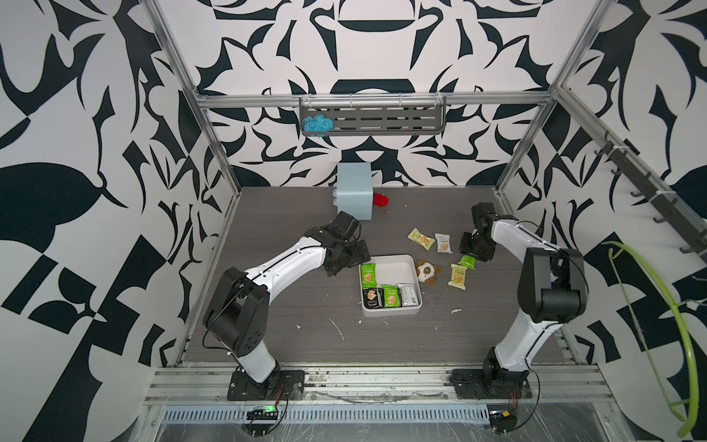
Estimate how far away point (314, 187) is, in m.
1.25
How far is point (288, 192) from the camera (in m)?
1.24
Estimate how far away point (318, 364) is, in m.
0.80
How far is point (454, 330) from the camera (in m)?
0.85
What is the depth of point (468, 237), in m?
0.90
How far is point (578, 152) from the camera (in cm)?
84.1
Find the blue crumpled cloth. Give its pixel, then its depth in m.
(319, 125), 0.925 m
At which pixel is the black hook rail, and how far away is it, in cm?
(646, 184), 60.2 cm
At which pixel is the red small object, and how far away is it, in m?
(379, 200), 1.175 m
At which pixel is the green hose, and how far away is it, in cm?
(671, 403), 55.0 cm
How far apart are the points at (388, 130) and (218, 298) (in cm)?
73.5
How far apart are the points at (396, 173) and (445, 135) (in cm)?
25.1
